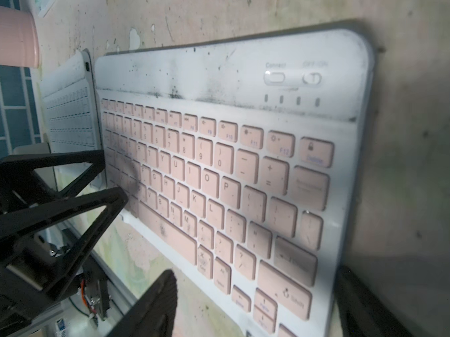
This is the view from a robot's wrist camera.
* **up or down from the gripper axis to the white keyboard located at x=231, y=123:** up
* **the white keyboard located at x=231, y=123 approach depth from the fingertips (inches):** 1.8
